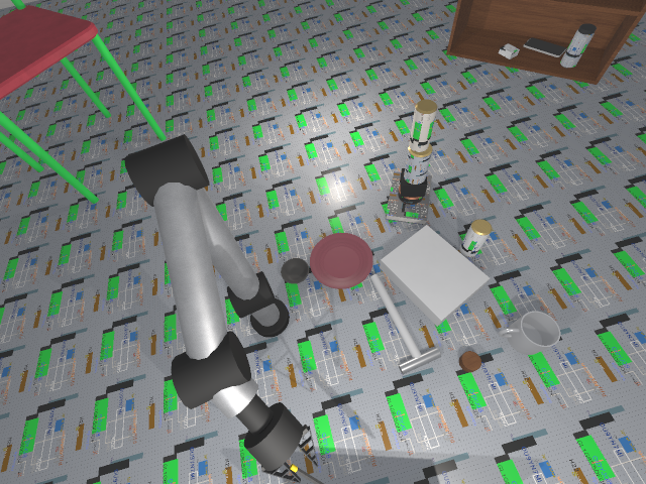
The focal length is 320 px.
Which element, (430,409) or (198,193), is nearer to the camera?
(198,193)

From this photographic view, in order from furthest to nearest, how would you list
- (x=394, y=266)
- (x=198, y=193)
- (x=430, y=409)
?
1. (x=394, y=266)
2. (x=430, y=409)
3. (x=198, y=193)

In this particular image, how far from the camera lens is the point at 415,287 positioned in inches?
35.28

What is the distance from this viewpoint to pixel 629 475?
69.3 cm

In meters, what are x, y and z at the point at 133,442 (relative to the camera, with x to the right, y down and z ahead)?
(-0.482, 0.510, 0.825)

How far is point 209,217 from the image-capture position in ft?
1.825

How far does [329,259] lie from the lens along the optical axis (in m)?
1.028

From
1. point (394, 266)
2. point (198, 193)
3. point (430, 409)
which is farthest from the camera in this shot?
point (394, 266)

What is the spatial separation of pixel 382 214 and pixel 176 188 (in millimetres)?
751

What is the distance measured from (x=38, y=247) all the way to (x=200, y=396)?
1139mm

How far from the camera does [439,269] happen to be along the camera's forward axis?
3.005 ft

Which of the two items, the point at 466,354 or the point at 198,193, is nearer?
the point at 198,193

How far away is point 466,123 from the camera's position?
1.276m

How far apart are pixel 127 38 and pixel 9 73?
1.261 meters

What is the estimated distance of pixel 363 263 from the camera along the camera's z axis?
1.002m

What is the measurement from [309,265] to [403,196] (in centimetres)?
37.7

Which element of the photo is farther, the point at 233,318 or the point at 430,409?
the point at 233,318

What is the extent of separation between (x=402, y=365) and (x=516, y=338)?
292 millimetres

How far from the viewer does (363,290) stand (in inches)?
38.07

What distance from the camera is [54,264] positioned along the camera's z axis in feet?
3.724

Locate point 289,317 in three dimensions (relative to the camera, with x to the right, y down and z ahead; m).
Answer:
(-0.098, 0.218, 0.941)

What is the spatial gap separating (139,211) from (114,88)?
89.5cm

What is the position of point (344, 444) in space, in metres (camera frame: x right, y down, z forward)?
(0.052, 0.484, 0.775)
